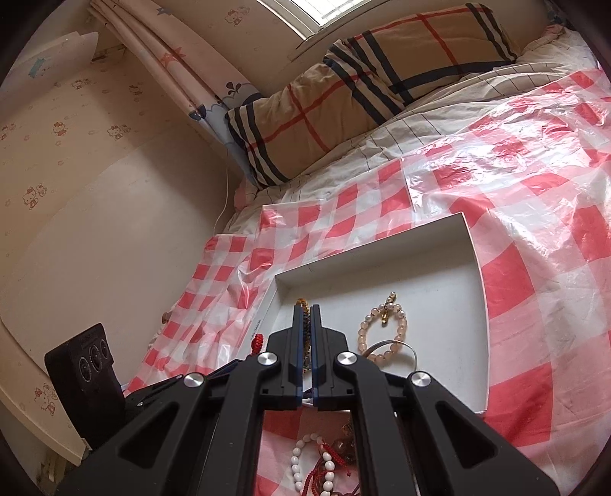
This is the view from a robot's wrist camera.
1. Which object, the spot at pixel 257,256 or the spot at pixel 274,298, has more distance to the camera?
spot at pixel 257,256
2. In terms of depth, which comes first from the camera: the spot at pixel 132,257 or the spot at pixel 349,190?
spot at pixel 349,190
3. From this vantage point, how far off is the spot at pixel 448,275? (Unit: millimeters) Leave out the unit.
201
4. Straight-line distance, the spot at pixel 349,190 to the spot at pixel 257,256? (Unit: millimeters) Leave out the unit.
267
5. Find the distance between the spot at pixel 226,208 and the camera. (Unit: millimeters) Leave out the unit.
1132
6. Depth estimate for the spot at pixel 201,326, please. (Unit: millimeters) Leave out the unit.
471
7. Distance of the spot at pixel 201,326 relative to the spot at pixel 226,208? (Unit: millimeters) Leave out the unit.
790
